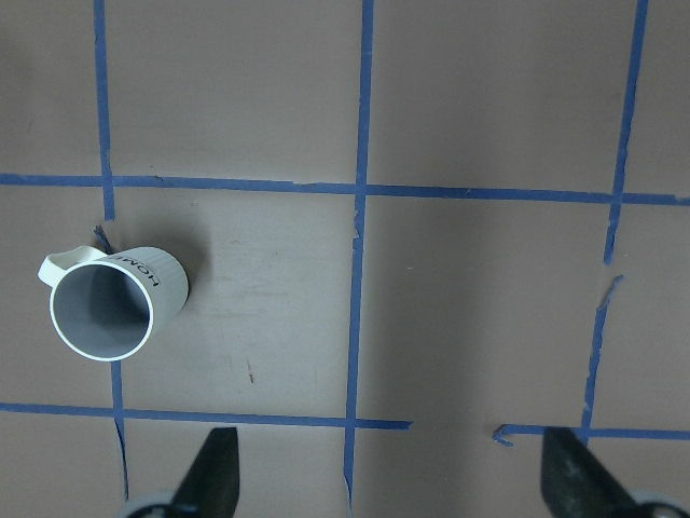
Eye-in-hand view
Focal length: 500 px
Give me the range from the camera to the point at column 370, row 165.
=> 47.5 centimetres
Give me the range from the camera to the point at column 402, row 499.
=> 54.2 centimetres
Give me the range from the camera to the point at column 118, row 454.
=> 53.6 centimetres
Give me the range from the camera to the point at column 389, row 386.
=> 51.7 centimetres
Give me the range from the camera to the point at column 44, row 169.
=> 48.0 centimetres
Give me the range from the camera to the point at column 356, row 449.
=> 53.2 centimetres
